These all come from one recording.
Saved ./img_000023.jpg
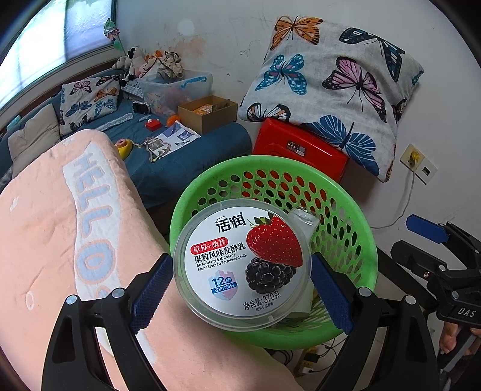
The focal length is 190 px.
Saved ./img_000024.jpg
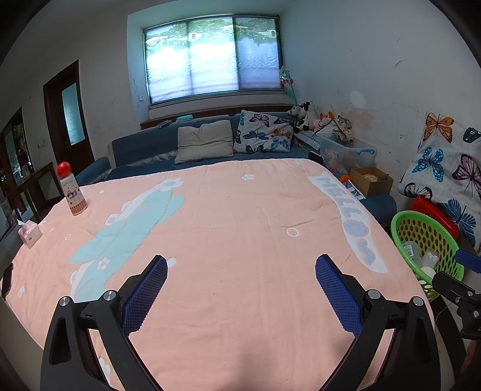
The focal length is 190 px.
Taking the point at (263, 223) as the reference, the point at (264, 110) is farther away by 180.9 cm.
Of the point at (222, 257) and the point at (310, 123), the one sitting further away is the point at (310, 123).
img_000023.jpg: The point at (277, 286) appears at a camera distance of 10.1 cm.
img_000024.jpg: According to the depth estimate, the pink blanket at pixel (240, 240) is 34.3 cm from the camera.
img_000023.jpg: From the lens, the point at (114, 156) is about 28.5 cm away.
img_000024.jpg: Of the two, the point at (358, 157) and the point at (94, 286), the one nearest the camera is the point at (94, 286).
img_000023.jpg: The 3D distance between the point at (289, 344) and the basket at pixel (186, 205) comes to 18.5 cm.
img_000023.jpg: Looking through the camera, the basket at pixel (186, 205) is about 21.4 cm away.
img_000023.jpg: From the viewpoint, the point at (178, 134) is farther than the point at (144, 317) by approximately 77.6 cm.
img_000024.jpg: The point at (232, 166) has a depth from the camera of 65.8 cm.
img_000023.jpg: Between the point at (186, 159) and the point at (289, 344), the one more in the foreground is the point at (289, 344).
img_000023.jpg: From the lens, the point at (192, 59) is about 89.1 cm away.
